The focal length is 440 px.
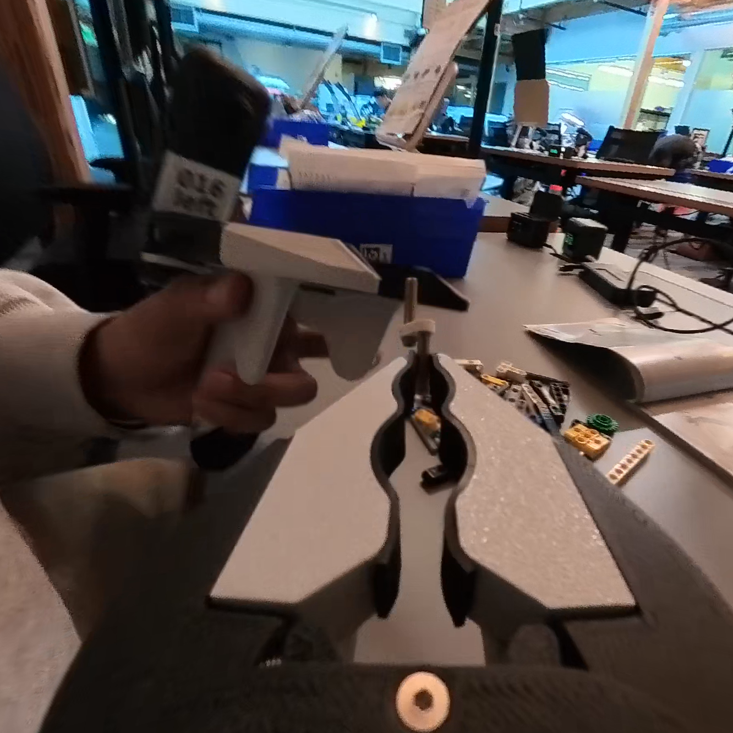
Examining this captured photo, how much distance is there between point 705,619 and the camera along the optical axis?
0.176 ft

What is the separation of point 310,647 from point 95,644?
0.03 metres

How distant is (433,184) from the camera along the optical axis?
1.745 feet

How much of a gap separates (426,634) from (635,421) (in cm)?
24.1

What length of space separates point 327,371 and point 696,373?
11.98 inches

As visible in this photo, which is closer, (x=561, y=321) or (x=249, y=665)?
(x=249, y=665)

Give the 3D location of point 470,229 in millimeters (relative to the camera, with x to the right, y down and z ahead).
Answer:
(141, -175, 567)

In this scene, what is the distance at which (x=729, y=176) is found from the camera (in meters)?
3.38

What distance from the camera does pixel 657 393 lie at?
1.058 feet

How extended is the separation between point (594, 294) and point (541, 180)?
2.31 meters

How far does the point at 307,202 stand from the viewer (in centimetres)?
51.6

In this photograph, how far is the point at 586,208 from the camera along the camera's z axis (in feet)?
8.59

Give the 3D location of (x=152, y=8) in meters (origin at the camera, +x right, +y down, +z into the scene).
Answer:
(-0.548, -0.957, 1.359)

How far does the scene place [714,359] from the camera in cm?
34.0

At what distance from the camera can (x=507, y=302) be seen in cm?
53.8

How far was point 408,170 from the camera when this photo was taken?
0.51 meters

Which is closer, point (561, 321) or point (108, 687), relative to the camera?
point (108, 687)

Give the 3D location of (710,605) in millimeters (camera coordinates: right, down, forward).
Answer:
(50, 34, 55)

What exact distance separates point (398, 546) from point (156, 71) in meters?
0.84

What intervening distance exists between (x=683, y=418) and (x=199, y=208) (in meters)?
0.36
